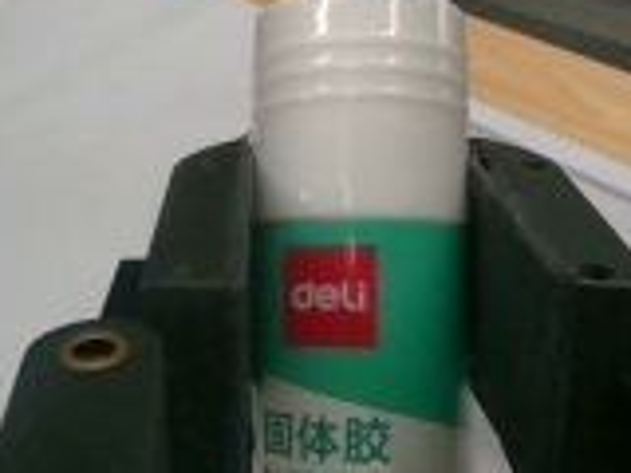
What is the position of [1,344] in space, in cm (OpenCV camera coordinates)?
(-11.7, 4.0, 31.9)

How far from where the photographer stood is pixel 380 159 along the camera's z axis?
90 millimetres

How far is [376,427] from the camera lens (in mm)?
89

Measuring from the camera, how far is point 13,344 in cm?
31.9

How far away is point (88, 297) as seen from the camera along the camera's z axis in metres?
0.335

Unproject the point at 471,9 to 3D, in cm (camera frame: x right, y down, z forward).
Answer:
(35.1, -51.3, 191.5)

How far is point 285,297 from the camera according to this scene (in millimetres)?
91

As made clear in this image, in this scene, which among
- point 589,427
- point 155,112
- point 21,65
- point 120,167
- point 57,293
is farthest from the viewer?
point 21,65

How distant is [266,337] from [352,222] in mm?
15

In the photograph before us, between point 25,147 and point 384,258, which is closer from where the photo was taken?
point 384,258

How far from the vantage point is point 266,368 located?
0.303ft

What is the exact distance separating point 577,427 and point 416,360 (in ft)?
0.062

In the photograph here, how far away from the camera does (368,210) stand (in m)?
0.090

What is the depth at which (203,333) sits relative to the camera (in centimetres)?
7.3

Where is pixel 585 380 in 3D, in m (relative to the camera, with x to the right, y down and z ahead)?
(0.023, 0.012, 0.075)

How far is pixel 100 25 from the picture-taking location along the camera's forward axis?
19.70 inches

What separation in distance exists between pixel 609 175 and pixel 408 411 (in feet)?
1.020

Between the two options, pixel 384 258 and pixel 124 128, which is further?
pixel 124 128

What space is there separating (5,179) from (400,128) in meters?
0.340

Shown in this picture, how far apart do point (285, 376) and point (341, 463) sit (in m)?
0.010

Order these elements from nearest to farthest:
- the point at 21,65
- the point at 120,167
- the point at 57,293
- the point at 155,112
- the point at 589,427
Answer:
the point at 589,427 < the point at 57,293 < the point at 120,167 < the point at 155,112 < the point at 21,65

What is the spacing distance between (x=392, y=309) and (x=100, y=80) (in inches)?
15.54

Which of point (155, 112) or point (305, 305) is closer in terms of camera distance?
point (305, 305)
